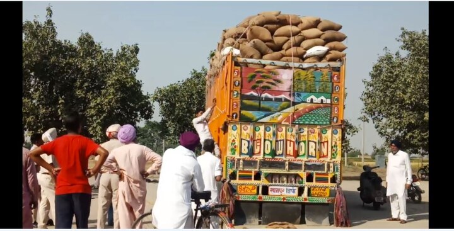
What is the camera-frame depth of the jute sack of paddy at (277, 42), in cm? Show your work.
Opposite edges: (268, 45), (289, 38)
Actual size parallel to the image plane ≈ 39.9 cm
Apparent size = √((289 - 268)² + (45 - 38)²) = 22 px
Focal length ≈ 630 px
Depth = focal length × actual size / apparent size = 630 × 39.9 / 22 = 1142.6 cm
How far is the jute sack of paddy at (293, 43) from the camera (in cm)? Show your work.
Opposite edges: (282, 45), (304, 39)
Actual size parallel to the image plane ≈ 41.9 cm
Apparent size = √((304 - 282)² + (45 - 39)²) = 23 px
Depth = focal length × actual size / apparent size = 630 × 41.9 / 23 = 1147.7 cm
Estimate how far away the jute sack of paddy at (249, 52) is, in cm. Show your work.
Opposite edges: (239, 50), (260, 53)
Actual size parallel to the image plane ≈ 36.1 cm
Apparent size = √((260 - 239)² + (53 - 50)²) = 21 px
Depth = focal length × actual size / apparent size = 630 × 36.1 / 21 = 1083.0 cm
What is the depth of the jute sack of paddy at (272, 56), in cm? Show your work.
Opposite edges: (262, 56), (283, 55)
Actual size parallel to the image plane ≈ 36.9 cm
Apparent size = √((283 - 262)² + (56 - 55)²) = 21 px
Depth = focal length × actual size / apparent size = 630 × 36.9 / 21 = 1107.0 cm
